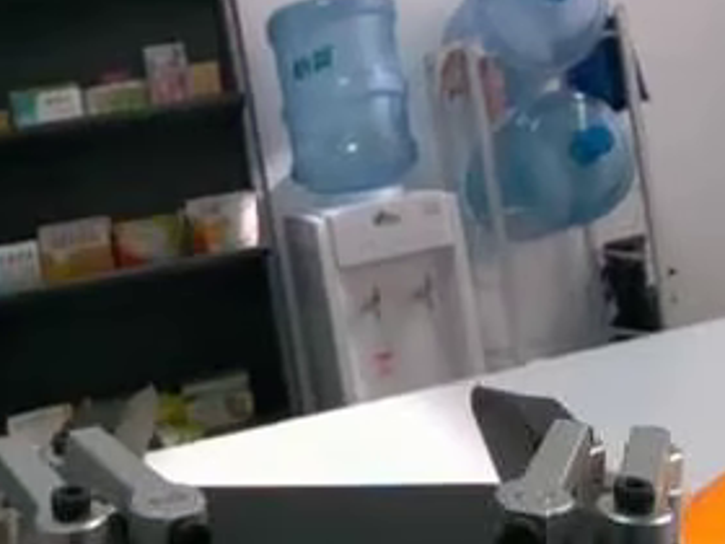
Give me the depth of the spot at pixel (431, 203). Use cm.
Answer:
About 167.7 centimeters.
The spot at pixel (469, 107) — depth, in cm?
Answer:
Depth: 177.5 centimeters.
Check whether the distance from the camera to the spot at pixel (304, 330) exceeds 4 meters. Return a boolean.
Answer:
false
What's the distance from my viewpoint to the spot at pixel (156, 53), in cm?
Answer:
171.7 centimeters or so.
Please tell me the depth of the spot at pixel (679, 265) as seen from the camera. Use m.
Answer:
Its depth is about 2.293 meters.
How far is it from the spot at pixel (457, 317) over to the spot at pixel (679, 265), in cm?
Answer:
Straight line: 84.6 centimeters.
